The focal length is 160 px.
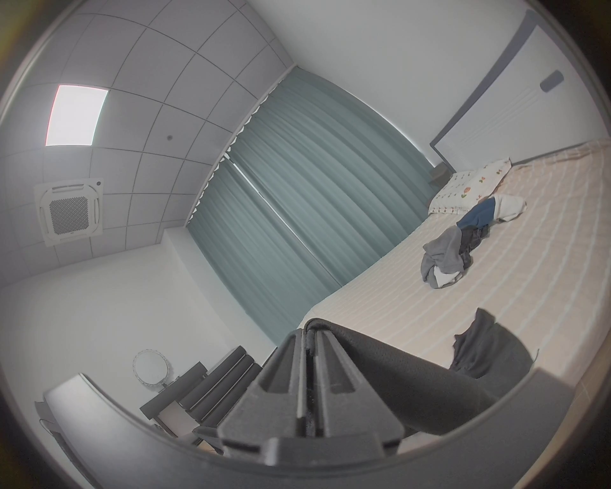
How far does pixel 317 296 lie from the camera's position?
208.9 centimetres

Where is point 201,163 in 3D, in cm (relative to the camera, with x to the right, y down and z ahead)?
(-154.0, -120.1, 205.3)

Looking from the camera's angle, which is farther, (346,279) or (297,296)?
(297,296)

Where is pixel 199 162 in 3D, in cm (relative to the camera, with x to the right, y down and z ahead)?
(-154.5, -120.6, 200.6)

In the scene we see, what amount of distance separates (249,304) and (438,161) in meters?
3.15

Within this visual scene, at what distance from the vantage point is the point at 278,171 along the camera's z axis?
1965 millimetres

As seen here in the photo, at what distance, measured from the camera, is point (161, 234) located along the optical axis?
95.18 inches

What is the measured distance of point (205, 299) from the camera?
2.27m

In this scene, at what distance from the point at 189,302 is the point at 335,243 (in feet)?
8.22

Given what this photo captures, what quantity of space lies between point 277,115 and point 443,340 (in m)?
2.58

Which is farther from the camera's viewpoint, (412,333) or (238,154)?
(238,154)

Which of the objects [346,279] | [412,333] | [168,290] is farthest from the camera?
[168,290]

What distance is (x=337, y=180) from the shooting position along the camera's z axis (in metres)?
1.75

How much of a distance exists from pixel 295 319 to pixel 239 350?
97.2 cm

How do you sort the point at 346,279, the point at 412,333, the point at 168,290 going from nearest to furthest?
the point at 412,333 → the point at 346,279 → the point at 168,290

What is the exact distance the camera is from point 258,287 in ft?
7.90

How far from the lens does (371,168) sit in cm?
159.9

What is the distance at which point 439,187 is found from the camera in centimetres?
136.4

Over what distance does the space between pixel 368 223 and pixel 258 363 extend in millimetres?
2535

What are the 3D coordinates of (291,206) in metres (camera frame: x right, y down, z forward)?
(-0.166, -0.473, 1.990)

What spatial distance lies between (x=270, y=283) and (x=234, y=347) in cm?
121.9

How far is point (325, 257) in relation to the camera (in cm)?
196.1
